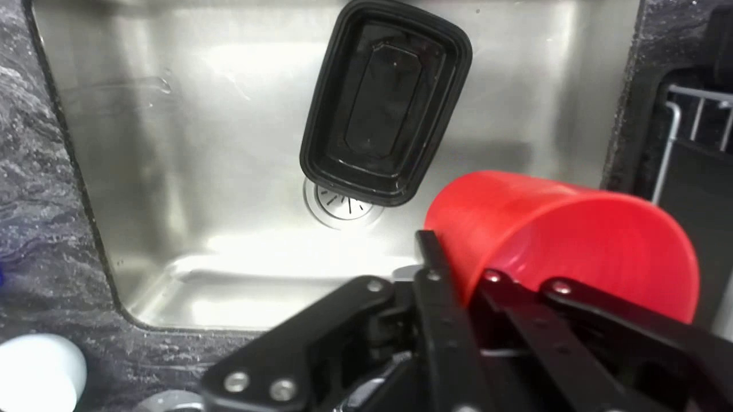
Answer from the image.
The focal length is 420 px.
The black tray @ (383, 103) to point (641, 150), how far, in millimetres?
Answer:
It comes to 285 mm.
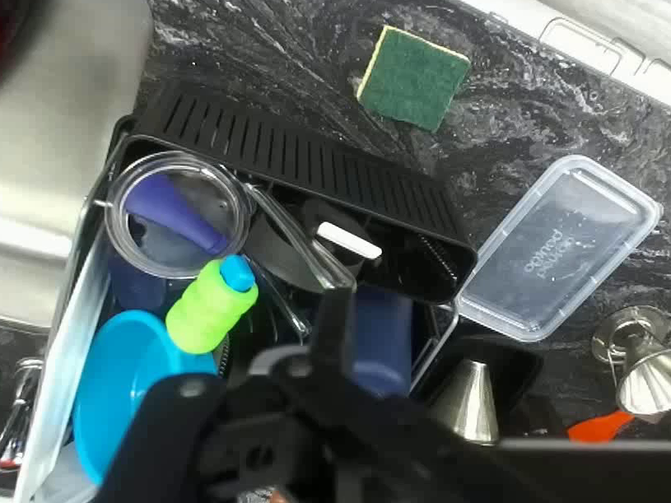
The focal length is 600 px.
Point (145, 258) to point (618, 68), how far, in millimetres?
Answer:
It comes to 442 mm.
